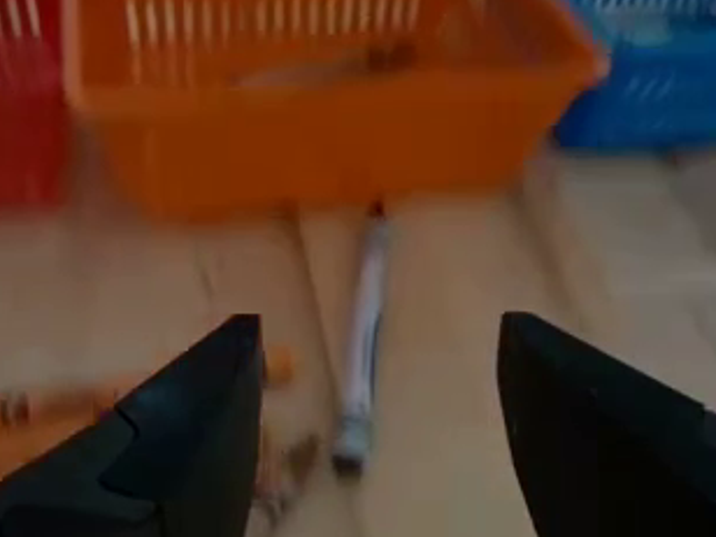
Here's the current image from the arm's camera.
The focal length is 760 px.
| camera range to the point at (361, 252) | 24 centimetres. |
| the point at (54, 161) observed depth | 21 centimetres. |
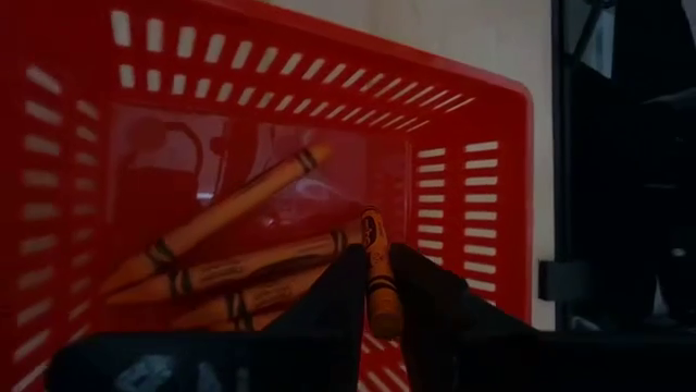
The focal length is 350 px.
| camera range to the point at (123, 239) | 12 centimetres. |
| the point at (317, 320) observed depth | 6 centimetres. |
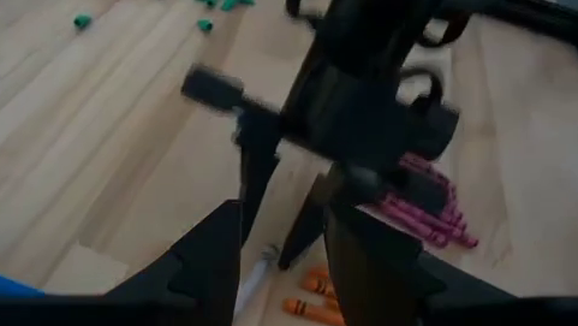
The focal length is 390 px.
| camera range to the point at (413, 92) | 45 centimetres. |
| the point at (191, 130) observed depth | 33 centimetres. |
